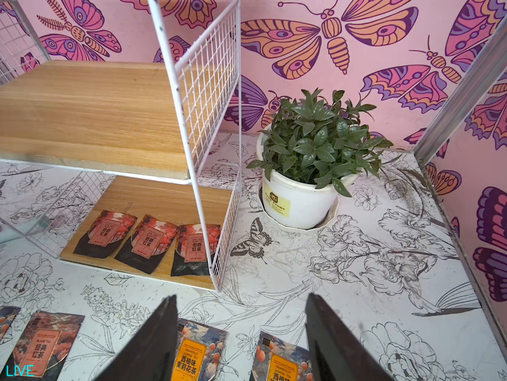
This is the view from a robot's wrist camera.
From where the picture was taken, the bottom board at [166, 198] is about 44.7 centimetres away.
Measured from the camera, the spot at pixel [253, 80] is 52.3 centimetres away.
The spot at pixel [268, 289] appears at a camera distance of 35.7 centimetres.
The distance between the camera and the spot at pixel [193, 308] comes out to 33.6 centimetres.
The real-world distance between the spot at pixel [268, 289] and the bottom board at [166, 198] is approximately 26.6 centimetres.
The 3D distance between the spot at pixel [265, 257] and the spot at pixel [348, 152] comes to 21.5 centimetres.
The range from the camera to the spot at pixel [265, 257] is 39.0 centimetres.
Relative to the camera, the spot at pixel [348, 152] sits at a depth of 28.2 centimetres.
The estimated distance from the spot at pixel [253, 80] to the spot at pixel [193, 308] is 47.5 centimetres.
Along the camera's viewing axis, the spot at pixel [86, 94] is 23.4 centimetres out.
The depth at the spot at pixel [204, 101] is 18.5 centimetres.
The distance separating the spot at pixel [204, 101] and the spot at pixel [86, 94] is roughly 16.1 centimetres.
